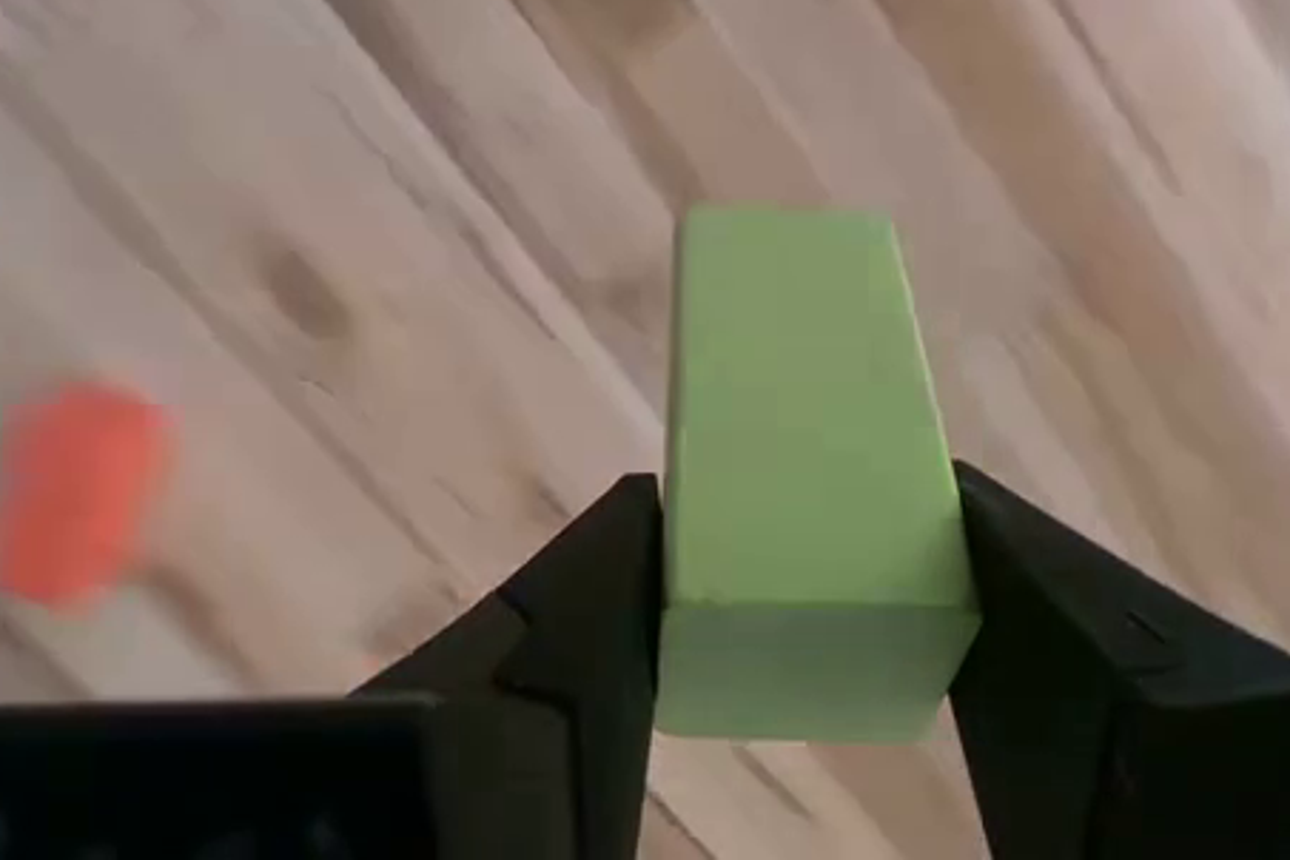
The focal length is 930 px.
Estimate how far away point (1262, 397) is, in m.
0.31
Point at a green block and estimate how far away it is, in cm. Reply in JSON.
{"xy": [821, 602], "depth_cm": 8.4}
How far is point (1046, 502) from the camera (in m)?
0.32
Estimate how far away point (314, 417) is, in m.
0.30
